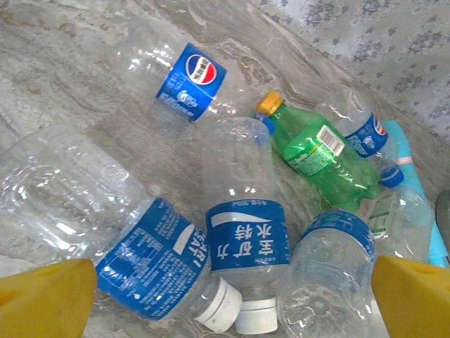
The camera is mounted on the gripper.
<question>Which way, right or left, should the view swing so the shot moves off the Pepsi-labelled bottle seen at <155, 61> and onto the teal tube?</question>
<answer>right</answer>
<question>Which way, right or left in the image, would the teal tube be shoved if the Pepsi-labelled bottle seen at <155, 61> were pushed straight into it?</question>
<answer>right</answer>
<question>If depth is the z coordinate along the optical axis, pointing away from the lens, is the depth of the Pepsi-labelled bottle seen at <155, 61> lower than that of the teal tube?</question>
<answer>yes</answer>
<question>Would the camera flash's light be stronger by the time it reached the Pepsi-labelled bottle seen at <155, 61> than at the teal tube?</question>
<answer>yes</answer>
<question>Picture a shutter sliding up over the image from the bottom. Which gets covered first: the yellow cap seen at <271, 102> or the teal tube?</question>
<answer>the teal tube</answer>
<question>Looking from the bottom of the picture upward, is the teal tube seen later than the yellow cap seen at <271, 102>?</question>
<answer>no</answer>
